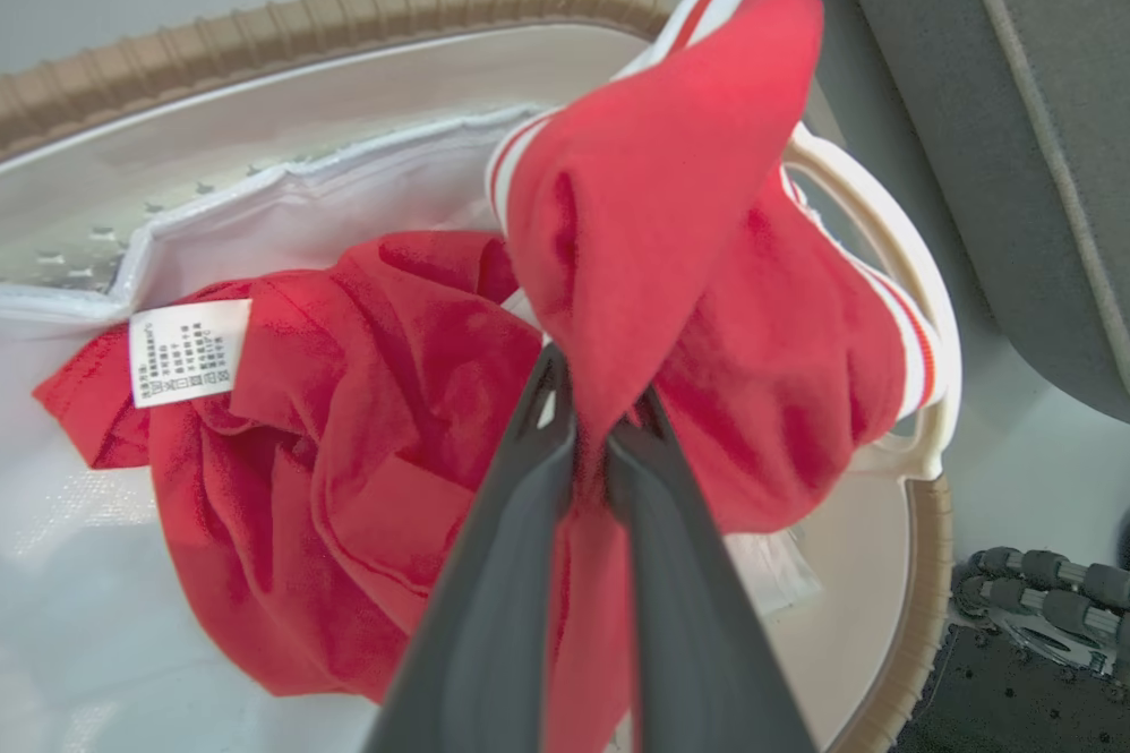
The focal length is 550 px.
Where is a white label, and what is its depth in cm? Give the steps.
Location: (189, 350)
Opposite edges: (186, 305), (197, 397)
Size in the image = √((197 − 186)² + (397 − 305)²) = 93 px
Actual size ≈ 2.8 cm
Depth = focal length × actual size / size in the image = 550 × 2.8 / 93 = 16.6 cm
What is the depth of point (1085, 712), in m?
0.273
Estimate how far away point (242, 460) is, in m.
0.176
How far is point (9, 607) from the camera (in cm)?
14.9
